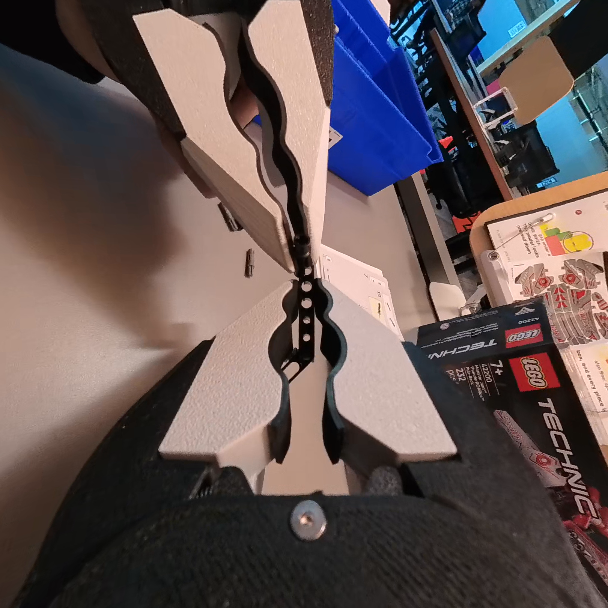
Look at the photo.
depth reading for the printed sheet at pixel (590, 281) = 351 mm
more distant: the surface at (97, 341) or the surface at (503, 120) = The surface at (503, 120)
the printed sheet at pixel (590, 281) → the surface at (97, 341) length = 484 mm
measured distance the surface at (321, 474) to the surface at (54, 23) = 301 mm
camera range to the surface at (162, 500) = 55 mm
